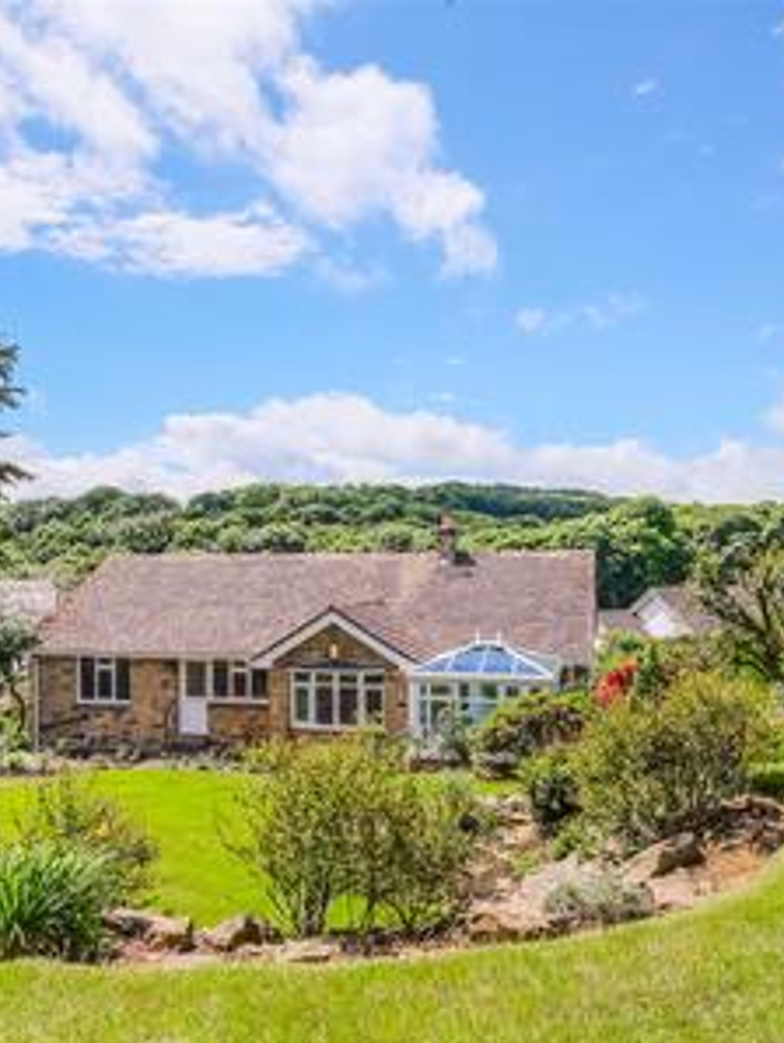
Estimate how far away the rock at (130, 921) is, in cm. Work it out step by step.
Edges: (104, 917), (150, 926)
True span: about 35.7 cm
Apparent span = sqrt((150 - 104)^2 + (926 - 917)^2) = 47 px
Focal length: about 1070 px
Depth = focal length * true span / apparent span = 1070 * 35.7 / 47 = 812.7 cm
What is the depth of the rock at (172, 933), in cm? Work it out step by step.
Edges: (144, 934), (194, 933)
True span: about 37.3 cm
Apparent span = sqrt((194 - 144)^2 + (934 - 933)^2) = 50 px
Depth = focal length * true span / apparent span = 1070 * 37.3 / 50 = 798.2 cm
